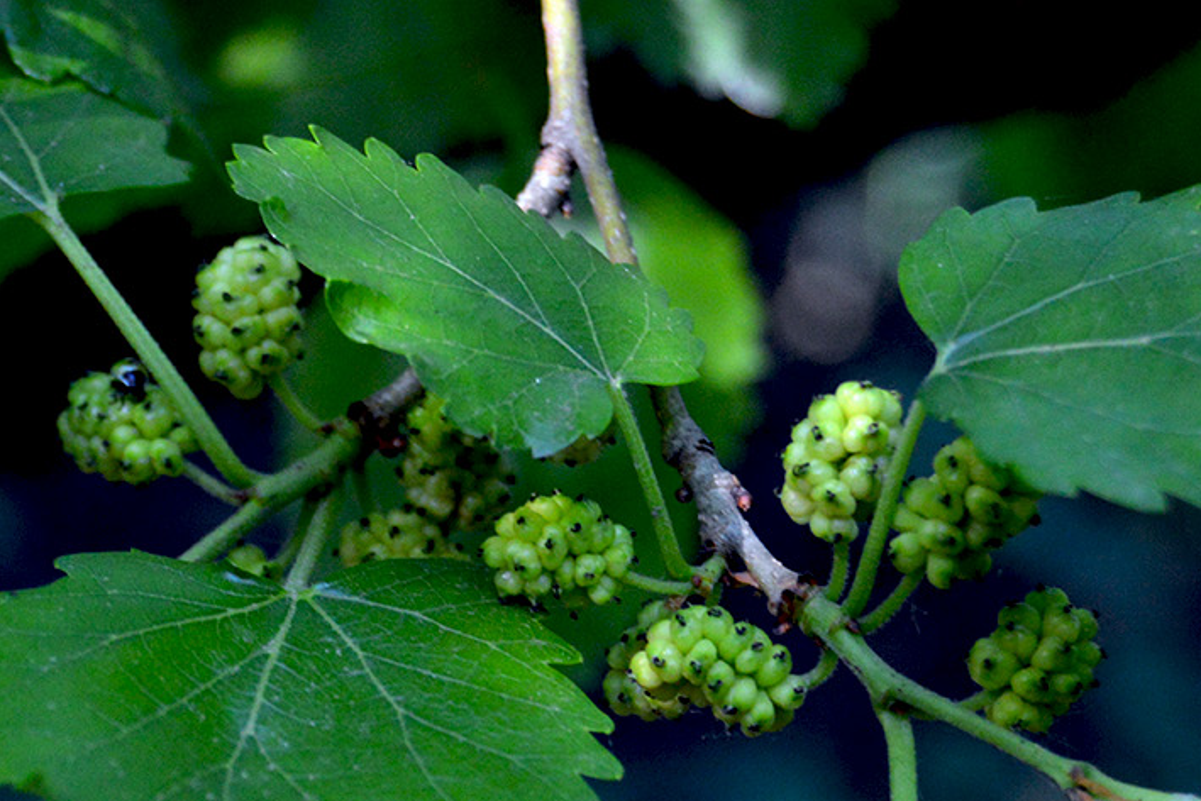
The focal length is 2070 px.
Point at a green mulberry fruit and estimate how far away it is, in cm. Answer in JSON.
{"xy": [702, 668], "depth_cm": 17.5}
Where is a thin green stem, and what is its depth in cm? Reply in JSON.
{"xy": [1140, 796], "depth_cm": 17.6}
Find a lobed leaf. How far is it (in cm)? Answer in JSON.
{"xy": [271, 749], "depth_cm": 17.6}
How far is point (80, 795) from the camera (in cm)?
16.6
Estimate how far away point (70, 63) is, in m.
0.235
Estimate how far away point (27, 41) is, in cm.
23.3
